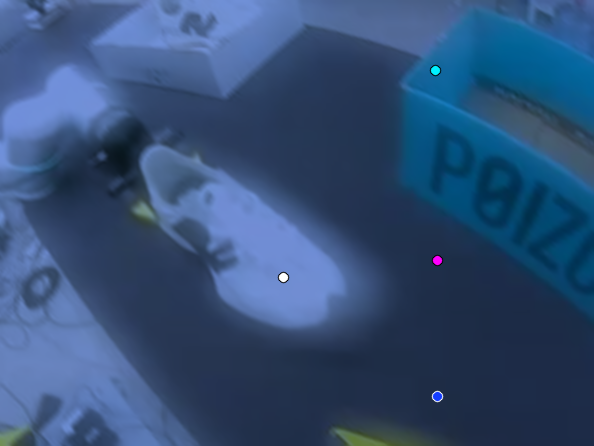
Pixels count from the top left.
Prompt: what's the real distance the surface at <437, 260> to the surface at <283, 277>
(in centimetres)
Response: Around 19.2 cm, point to point.

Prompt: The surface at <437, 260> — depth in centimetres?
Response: Approximately 46.3 cm.

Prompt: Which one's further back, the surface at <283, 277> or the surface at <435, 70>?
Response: The surface at <435, 70> is the more distant one.

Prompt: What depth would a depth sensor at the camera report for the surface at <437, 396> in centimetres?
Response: Estimated at 37.3 cm.

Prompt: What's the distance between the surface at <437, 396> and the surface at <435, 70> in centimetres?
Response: The distance is about 38.3 cm.

